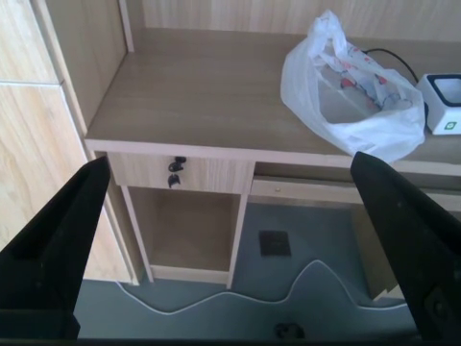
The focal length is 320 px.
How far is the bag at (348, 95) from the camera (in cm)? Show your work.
Real size ≈ 25.9 cm
Opposite edges: (295, 47), (411, 151)
Apparent size = √((411 - 295)² + (151 - 47)²) = 156 px
Distance from the camera = focal length × real size / apparent size = 320 × 25.9 / 156 = 53.1 cm
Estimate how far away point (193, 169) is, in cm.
55.3
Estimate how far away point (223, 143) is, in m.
0.507
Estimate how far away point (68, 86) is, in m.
0.457
